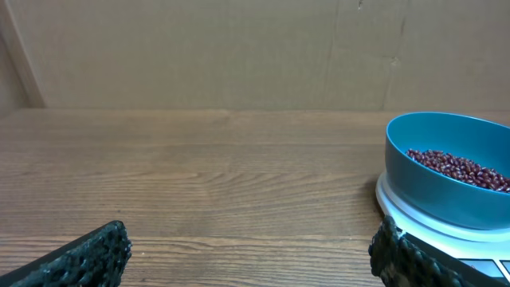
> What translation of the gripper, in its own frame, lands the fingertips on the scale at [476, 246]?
right: 225 mm, down: 136 mm and forward: 118 mm
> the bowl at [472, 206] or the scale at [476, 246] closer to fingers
bowl
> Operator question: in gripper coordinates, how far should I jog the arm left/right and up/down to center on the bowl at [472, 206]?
right: 195 mm and down: 80 mm
